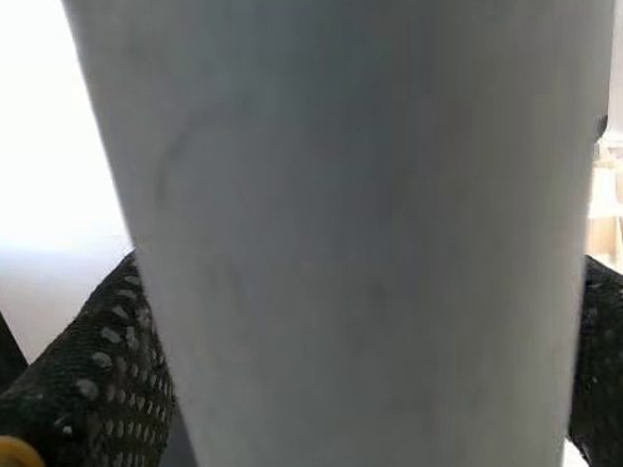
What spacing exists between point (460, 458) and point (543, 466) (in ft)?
0.066

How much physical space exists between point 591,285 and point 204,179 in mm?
58

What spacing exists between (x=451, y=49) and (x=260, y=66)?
1.8 cm

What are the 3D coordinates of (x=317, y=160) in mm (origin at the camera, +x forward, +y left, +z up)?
(48, -1, 7)

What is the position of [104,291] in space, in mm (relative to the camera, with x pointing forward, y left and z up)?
(71, 29, -8)

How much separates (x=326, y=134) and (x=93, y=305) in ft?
0.137

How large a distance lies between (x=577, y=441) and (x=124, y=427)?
62mm

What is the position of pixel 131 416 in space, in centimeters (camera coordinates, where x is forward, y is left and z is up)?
(6.4, 2.3, -2.3)

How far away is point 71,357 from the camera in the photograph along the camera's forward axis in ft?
0.200

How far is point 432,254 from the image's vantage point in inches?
1.93

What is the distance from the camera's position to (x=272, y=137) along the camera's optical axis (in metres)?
0.046

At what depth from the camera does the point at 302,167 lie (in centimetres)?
4.7

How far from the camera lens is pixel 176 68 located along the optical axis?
53mm

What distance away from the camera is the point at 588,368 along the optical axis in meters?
0.070

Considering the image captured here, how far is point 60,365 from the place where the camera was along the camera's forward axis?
60 millimetres

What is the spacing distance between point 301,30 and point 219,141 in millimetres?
13

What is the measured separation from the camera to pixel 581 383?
7.1 centimetres

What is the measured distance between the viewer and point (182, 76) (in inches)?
2.08
